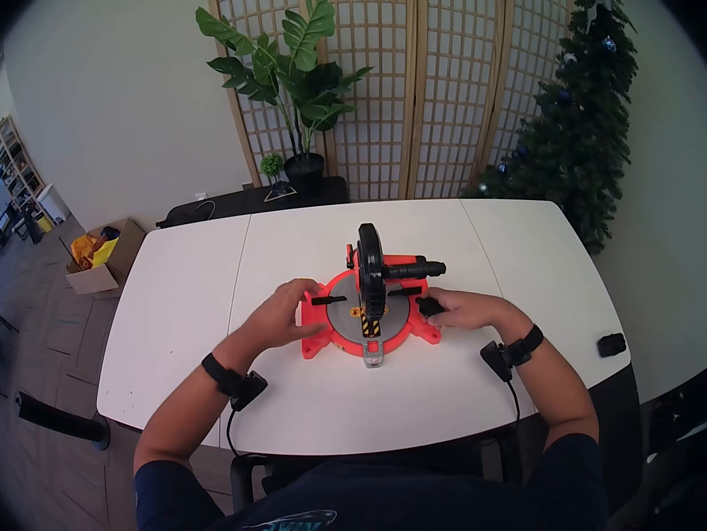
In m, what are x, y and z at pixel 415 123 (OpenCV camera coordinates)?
(0.288, -0.654, 1.109)

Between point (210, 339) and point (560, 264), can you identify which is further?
point (560, 264)

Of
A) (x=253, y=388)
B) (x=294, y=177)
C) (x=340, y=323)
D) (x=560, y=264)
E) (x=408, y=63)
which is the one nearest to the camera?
(x=253, y=388)

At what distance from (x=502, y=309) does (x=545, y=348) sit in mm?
93

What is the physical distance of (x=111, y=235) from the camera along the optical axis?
1.351 meters

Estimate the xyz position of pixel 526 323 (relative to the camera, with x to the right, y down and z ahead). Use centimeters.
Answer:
(25.7, 8.4, 33.4)

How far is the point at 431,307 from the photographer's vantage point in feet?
1.387

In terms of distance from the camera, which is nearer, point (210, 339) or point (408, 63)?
point (210, 339)

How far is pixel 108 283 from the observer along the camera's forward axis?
3.964ft

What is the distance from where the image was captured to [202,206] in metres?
1.254

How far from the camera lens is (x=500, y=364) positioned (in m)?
0.370

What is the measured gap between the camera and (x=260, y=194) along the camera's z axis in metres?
1.291

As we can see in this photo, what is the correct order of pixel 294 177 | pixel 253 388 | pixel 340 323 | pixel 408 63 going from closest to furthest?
pixel 253 388 → pixel 340 323 → pixel 408 63 → pixel 294 177

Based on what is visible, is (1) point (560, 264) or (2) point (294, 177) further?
(2) point (294, 177)

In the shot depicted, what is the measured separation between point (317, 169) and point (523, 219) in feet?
2.855

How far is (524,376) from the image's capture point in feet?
1.071

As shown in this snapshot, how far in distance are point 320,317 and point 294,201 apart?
2.647ft

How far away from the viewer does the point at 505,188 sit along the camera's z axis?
105.4 cm

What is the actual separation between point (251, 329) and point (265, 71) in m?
0.944

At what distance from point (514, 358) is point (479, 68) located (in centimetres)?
121.5

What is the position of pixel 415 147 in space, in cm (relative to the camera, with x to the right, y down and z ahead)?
(30.4, -57.6, 122.1)

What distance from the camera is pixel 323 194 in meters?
1.243

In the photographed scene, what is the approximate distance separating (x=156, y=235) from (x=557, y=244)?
4.015ft
